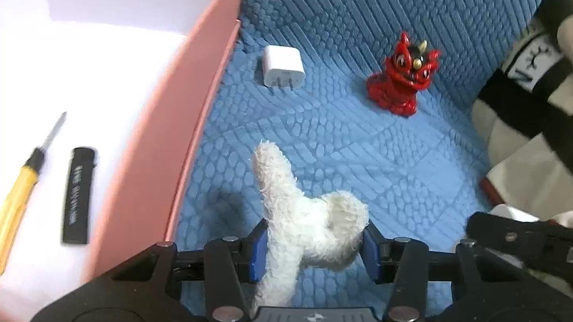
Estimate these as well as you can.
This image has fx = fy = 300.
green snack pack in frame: NO
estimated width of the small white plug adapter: 4.4 cm
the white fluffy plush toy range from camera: 14.3 cm
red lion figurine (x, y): (402,78)
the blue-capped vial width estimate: not in frame
